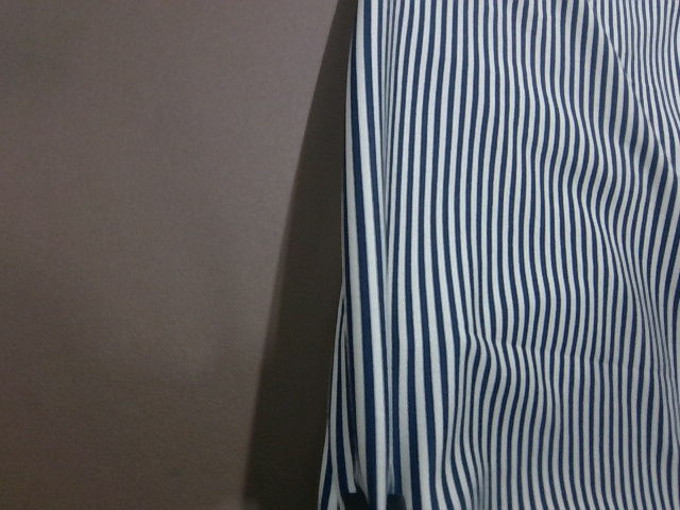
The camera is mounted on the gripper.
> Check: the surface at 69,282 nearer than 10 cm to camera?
No.
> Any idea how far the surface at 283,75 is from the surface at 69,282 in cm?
11.3
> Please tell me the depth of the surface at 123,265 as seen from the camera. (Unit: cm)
16.4
